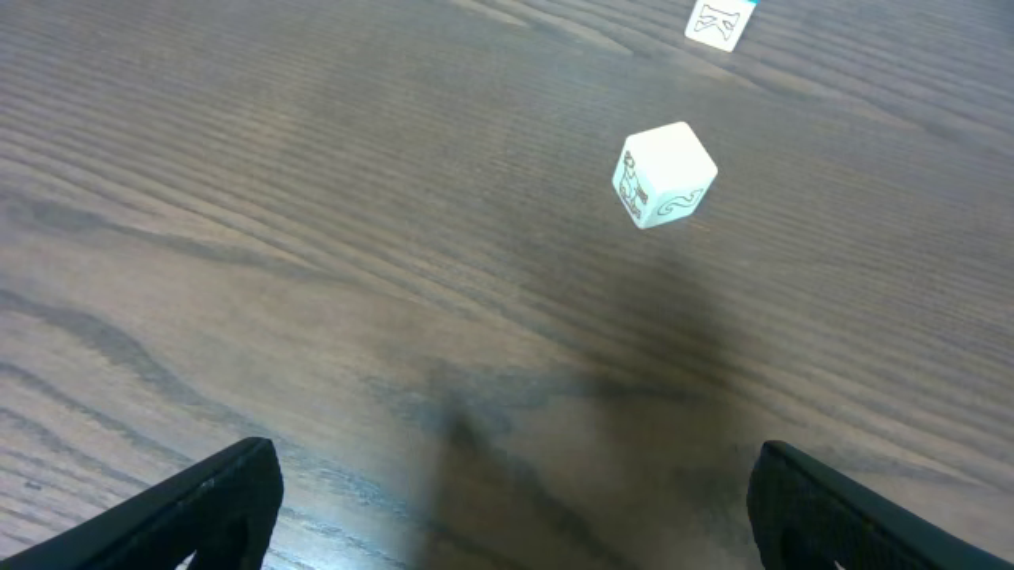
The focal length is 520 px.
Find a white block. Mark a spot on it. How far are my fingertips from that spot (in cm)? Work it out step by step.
Where the fingertips would meet: pixel (505, 467), depth ≈ 9.5 cm
White block: pixel (667, 171), depth ≈ 20.8 cm
Forward = object depth - fingertip depth = 20.8 - 9.5 = 11.3 cm
Right of the fingertips ≈ 6.4 cm
Down from the fingertips ≈ -8.0 cm
Total distance = sqrt(forward^2 + right^2 + down^2) = sqrt(11.3^2 + 6.4^2 + (-8.0)^2) = 15.3 cm
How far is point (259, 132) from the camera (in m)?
0.243
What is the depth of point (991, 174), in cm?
25.8
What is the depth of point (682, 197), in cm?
21.5
